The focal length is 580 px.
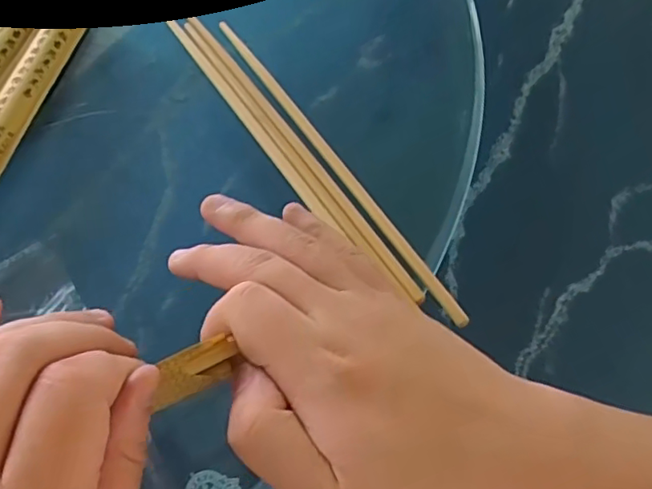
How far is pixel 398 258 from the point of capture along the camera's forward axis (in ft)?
1.030

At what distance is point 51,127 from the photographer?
34.8 cm

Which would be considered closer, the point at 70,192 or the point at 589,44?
the point at 70,192

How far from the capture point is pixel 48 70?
1.183 feet

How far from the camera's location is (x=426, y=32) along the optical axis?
1.462 feet

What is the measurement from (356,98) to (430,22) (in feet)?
0.298

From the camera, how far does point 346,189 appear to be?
333 millimetres

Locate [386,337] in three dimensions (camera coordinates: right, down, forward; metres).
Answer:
(0.022, 0.034, 0.212)

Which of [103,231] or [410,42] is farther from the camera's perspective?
[410,42]

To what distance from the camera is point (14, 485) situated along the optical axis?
15.3cm

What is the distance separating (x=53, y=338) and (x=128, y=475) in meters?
0.050

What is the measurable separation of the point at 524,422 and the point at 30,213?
274 millimetres

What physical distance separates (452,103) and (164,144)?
196mm

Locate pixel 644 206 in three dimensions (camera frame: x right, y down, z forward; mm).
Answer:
(219, -26, 400)

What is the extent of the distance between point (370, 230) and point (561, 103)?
0.228 meters

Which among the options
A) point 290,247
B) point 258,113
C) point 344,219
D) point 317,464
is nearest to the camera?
point 317,464

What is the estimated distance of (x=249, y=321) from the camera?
20.7 centimetres

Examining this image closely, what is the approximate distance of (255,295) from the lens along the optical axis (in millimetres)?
213

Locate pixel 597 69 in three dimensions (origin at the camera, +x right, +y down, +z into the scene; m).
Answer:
(0.222, -0.144, 0.477)

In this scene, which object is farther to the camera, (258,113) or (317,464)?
(258,113)

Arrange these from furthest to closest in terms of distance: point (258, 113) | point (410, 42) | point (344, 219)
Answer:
point (410, 42)
point (258, 113)
point (344, 219)

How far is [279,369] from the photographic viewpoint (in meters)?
0.200

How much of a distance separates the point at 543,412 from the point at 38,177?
0.290 m
